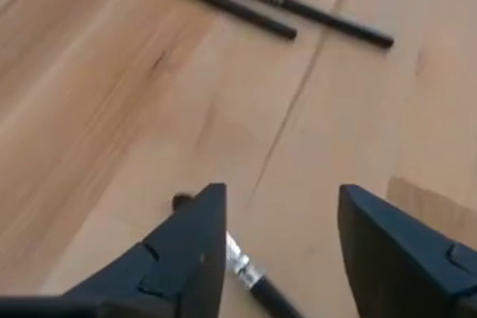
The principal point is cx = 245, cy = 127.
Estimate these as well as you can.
What are the components, in inches, of the vector that starts at the fingertips and ends at the silver ferrule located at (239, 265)? Use camera axes x right, y down, z forward.
(-0.5, 0.9, 1.1)
